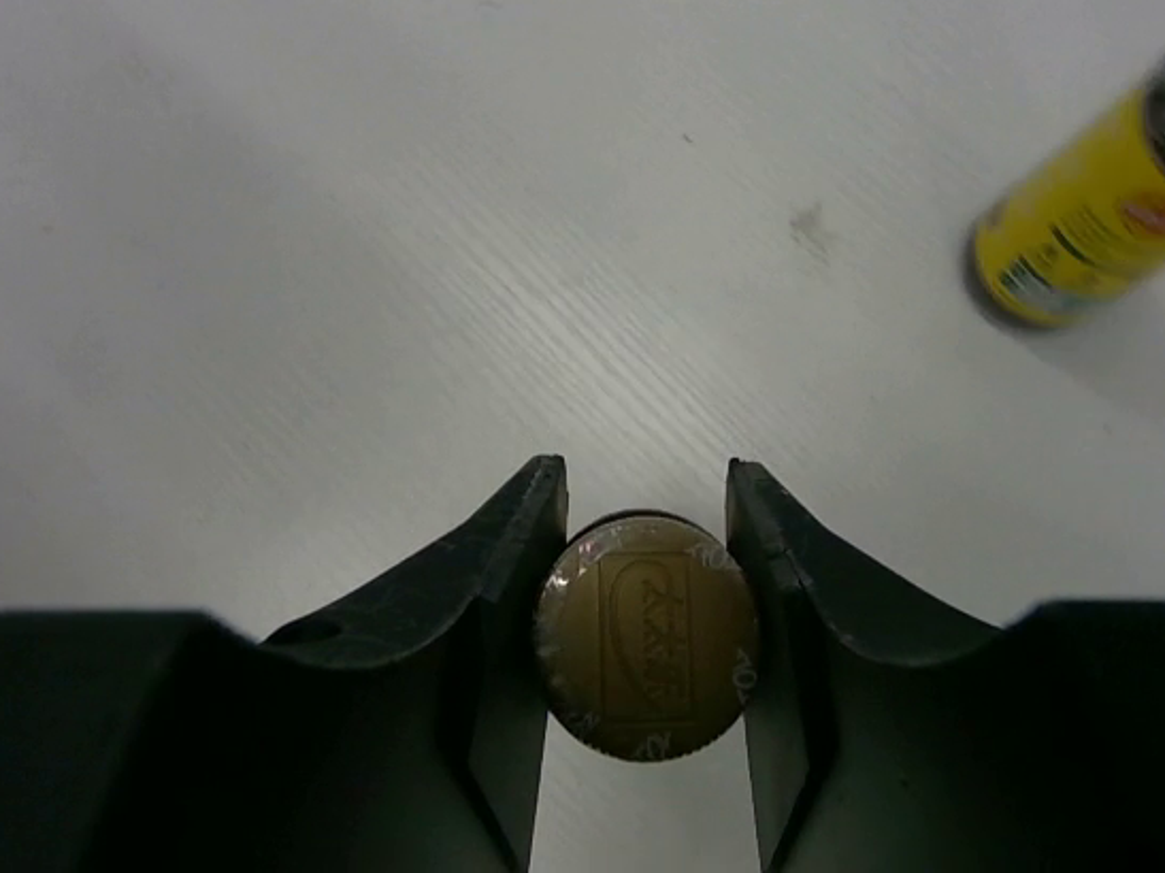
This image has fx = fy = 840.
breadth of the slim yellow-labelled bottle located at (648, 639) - 2.6 centimeters
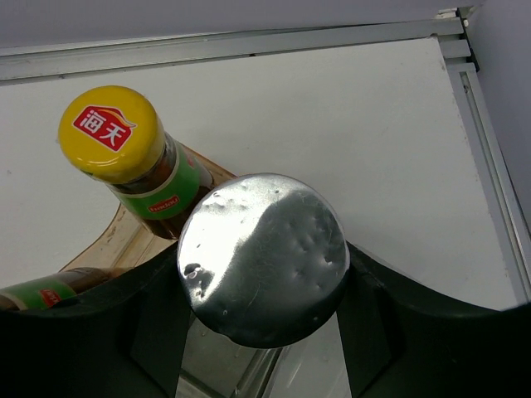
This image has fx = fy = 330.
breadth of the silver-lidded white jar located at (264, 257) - 5.4 centimeters
